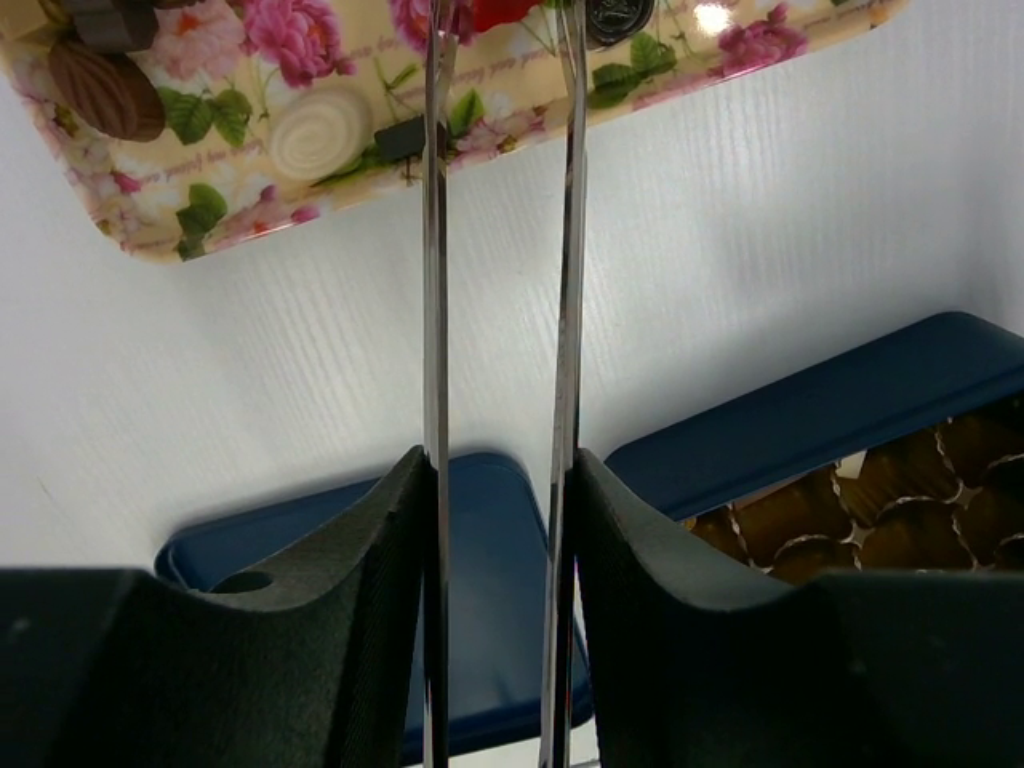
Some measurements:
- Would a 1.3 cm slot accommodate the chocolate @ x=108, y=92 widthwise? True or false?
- false
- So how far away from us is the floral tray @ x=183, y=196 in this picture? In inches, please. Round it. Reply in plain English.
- The estimated depth of the floral tray @ x=183, y=196 from the camera is 9 in.
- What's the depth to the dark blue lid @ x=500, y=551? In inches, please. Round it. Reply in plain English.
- In camera coordinates, the dark blue lid @ x=500, y=551 has a depth of 12 in.
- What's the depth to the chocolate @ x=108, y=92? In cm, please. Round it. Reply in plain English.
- The chocolate @ x=108, y=92 lies at roughly 20 cm from the camera.
